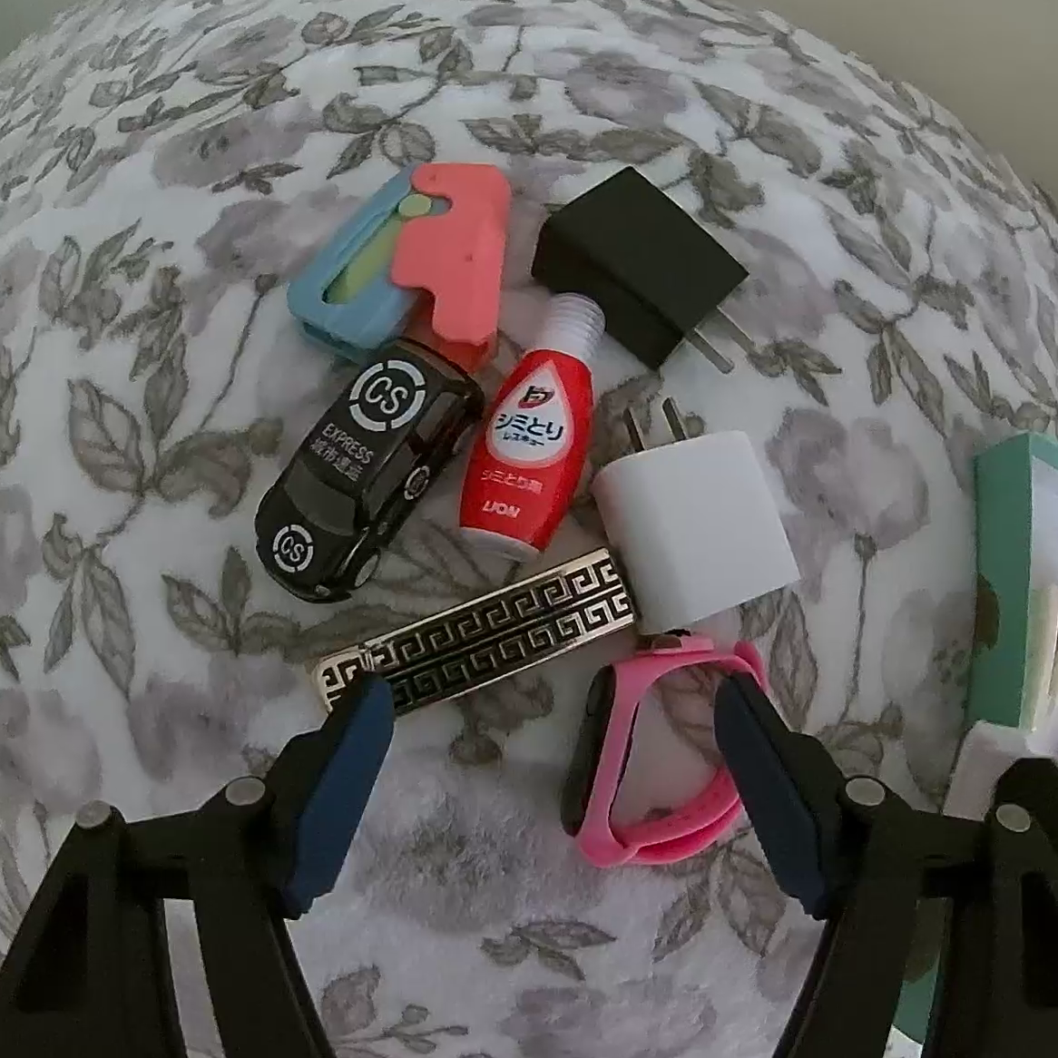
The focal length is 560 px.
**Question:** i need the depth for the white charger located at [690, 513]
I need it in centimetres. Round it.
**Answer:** 12 centimetres

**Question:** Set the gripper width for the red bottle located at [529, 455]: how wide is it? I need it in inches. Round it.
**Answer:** 1 inch

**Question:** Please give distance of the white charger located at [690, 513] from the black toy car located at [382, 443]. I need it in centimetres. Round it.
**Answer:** 7 centimetres

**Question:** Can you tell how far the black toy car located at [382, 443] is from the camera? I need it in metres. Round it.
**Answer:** 0.12 metres

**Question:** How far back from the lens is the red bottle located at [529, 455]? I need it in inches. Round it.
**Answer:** 5 inches

